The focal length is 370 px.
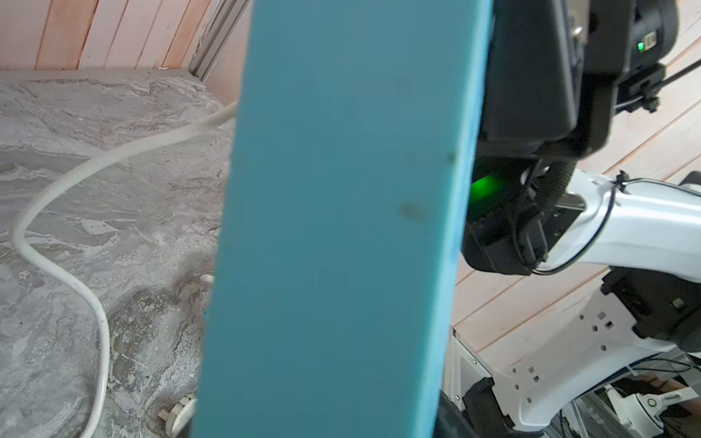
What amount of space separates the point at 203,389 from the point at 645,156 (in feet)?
2.65

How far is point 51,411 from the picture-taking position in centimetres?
27.1

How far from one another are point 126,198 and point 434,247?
48.1cm

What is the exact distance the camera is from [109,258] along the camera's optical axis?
374 millimetres

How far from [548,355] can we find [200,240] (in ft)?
1.47

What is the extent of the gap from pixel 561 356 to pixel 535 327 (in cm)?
41.0

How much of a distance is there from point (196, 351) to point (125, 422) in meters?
0.09

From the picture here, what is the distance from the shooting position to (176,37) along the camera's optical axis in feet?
2.17

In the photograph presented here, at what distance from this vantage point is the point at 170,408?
33.6 centimetres

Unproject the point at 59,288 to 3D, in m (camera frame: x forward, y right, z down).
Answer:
(0.324, -0.272, 0.060)

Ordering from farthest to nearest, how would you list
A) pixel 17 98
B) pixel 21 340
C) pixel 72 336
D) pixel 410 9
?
pixel 17 98
pixel 72 336
pixel 21 340
pixel 410 9

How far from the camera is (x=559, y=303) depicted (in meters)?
0.79

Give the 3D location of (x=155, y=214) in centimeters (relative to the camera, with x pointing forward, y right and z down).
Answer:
(45.4, -25.2, -0.6)

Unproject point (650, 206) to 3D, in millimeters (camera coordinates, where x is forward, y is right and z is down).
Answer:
(279, 212, -9)

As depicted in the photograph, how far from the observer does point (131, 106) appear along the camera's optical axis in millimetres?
543

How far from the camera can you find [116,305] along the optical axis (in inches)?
13.87

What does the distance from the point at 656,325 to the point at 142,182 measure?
58.2 centimetres

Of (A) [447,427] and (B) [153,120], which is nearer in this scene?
(A) [447,427]

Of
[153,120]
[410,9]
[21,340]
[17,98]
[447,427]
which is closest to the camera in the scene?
[410,9]

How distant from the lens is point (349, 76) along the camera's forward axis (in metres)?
0.05

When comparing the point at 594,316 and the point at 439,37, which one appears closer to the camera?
the point at 439,37

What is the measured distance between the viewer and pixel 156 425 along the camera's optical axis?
0.32 m

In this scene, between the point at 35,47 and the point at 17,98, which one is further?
the point at 35,47
